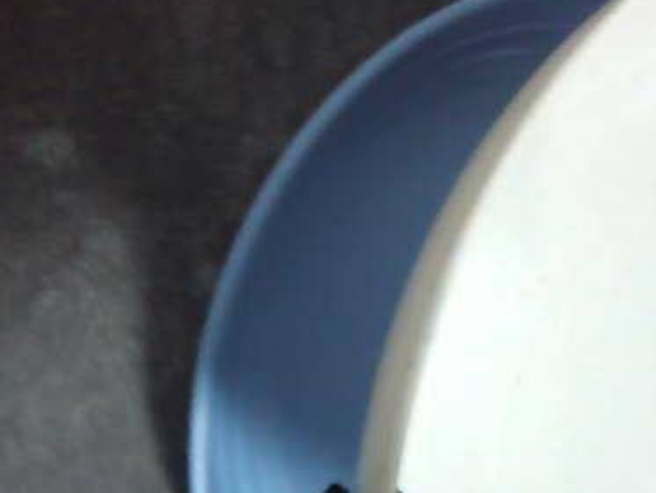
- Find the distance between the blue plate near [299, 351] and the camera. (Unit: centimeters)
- 19.1 cm or so.
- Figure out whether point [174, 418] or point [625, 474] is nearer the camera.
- The closer one is point [625, 474].
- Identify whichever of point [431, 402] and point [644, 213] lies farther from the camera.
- Point [644, 213] is more distant.
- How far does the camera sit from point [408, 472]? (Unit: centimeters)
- 11.7 cm from the camera.
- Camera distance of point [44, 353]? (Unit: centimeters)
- That's 17.0 cm.
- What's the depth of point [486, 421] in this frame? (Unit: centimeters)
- I'd say 12.8 cm.
